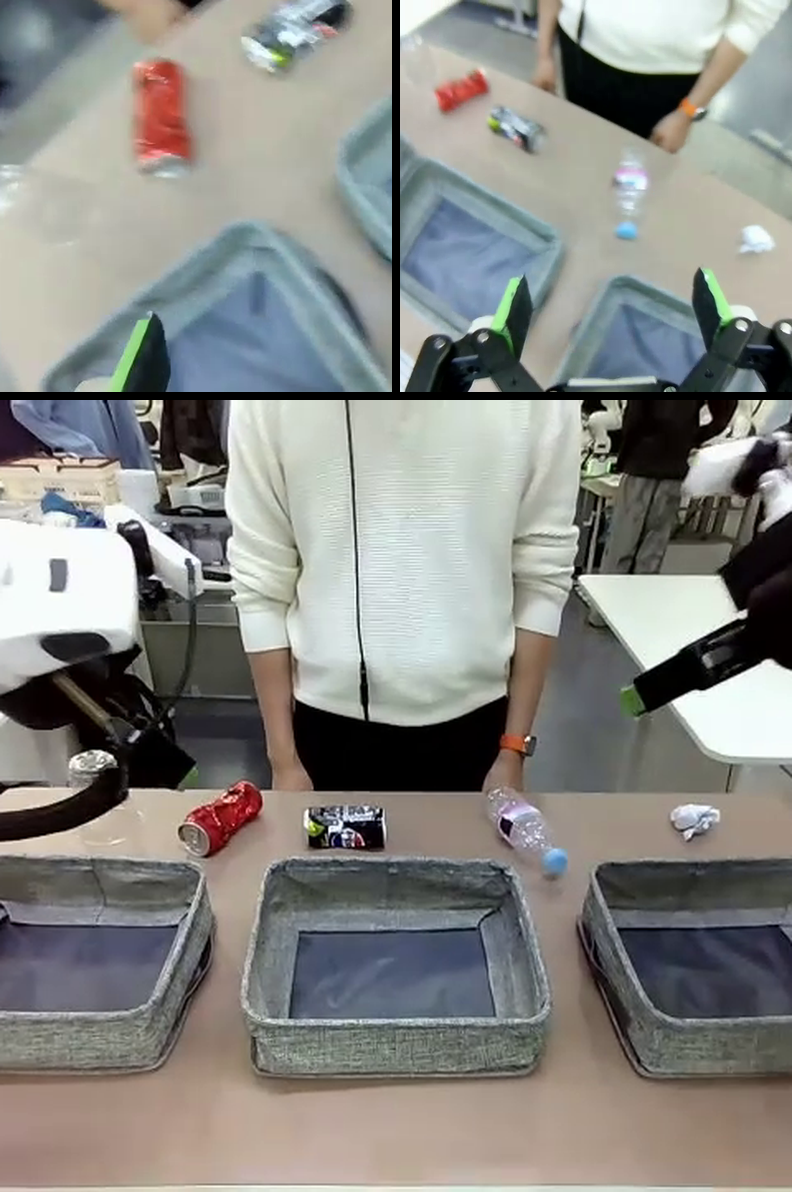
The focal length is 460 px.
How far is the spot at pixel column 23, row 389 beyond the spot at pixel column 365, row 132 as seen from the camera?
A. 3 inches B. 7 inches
B.
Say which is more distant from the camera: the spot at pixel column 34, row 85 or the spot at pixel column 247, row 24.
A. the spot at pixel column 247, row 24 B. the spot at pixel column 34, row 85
B.
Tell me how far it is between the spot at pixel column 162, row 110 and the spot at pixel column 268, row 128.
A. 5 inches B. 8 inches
A.
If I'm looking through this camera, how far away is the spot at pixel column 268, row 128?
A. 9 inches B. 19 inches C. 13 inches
B.
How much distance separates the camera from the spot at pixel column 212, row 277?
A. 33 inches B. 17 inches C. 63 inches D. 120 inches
B.
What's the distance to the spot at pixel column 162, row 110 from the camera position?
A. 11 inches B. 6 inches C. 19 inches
C.
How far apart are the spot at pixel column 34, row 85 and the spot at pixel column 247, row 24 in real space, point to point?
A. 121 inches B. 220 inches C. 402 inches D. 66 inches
D.
